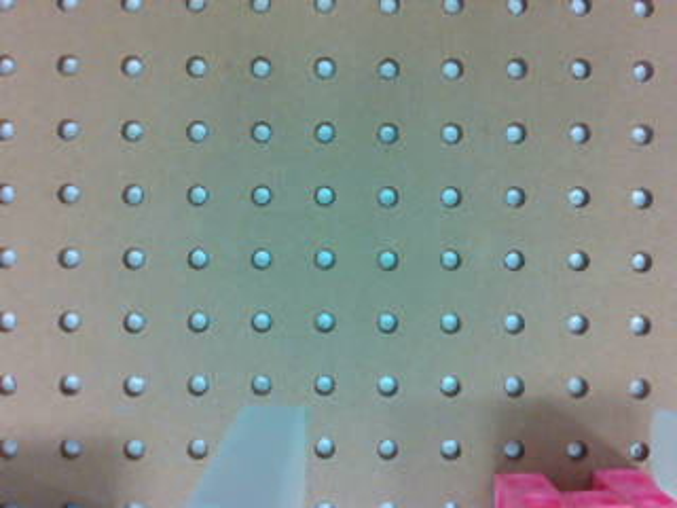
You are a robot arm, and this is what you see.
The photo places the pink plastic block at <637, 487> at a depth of 24.2 centimeters.
